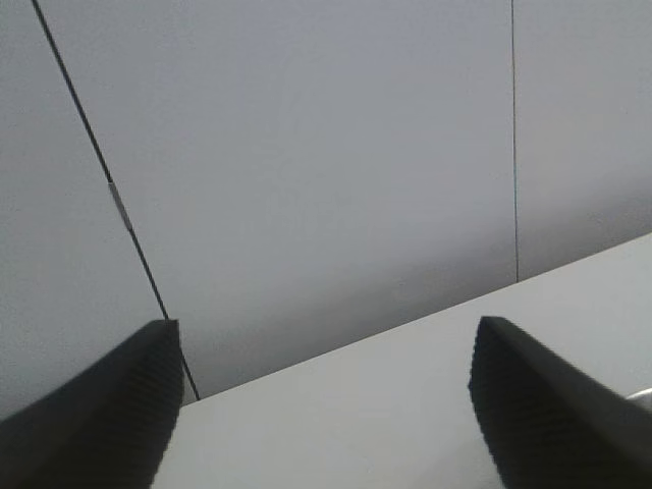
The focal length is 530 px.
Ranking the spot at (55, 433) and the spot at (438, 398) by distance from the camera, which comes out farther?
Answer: The spot at (438, 398).
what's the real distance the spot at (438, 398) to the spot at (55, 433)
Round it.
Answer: 40 centimeters.
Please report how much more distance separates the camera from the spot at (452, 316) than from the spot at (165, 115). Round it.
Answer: 10 centimeters.
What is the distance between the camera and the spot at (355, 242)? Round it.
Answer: 53 centimeters.
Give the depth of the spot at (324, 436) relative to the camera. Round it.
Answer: 42 centimeters.
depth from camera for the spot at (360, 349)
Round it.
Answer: 50 centimeters.
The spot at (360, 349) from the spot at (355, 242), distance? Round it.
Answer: 11 centimeters.
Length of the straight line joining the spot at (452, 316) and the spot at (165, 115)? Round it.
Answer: 32 centimeters.
